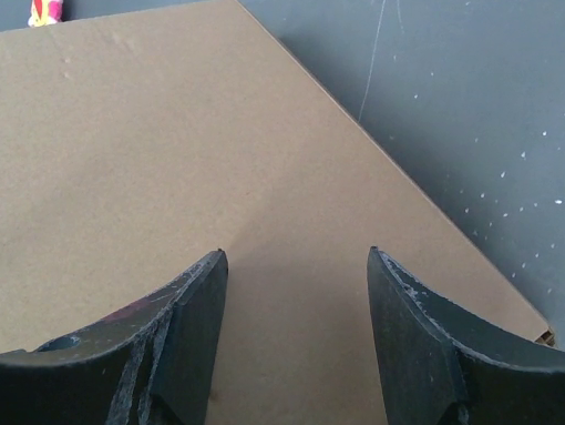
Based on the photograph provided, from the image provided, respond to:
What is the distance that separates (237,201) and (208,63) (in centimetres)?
9.1

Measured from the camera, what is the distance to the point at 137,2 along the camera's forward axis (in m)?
0.413

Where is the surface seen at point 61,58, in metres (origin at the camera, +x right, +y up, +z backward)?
(-0.106, 0.074, -0.212)

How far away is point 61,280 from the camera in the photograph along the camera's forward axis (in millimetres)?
150

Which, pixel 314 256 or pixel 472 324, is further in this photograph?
pixel 314 256

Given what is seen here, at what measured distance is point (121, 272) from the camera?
15.5cm

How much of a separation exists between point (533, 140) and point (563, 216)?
4.4 centimetres

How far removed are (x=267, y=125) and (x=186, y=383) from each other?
138 mm

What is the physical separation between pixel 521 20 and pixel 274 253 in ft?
0.657

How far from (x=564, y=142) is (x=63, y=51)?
0.259 metres

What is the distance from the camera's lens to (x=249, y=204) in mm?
181

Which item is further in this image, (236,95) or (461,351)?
(236,95)

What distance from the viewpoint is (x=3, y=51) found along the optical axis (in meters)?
0.207

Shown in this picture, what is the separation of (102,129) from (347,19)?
18.9cm

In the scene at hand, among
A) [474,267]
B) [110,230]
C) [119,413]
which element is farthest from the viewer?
[474,267]

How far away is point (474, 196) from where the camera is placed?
0.782 ft

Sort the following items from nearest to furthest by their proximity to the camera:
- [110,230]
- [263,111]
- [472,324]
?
[472,324], [110,230], [263,111]

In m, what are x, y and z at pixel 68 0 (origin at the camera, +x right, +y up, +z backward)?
(-0.232, 0.229, -0.473)

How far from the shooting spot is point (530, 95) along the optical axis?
230mm

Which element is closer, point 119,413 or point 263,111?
point 119,413

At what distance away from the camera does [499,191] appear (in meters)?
0.232

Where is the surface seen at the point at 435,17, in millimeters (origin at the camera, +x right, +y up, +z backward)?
(97, 123, -264)

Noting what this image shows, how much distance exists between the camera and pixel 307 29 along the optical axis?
1.022 feet
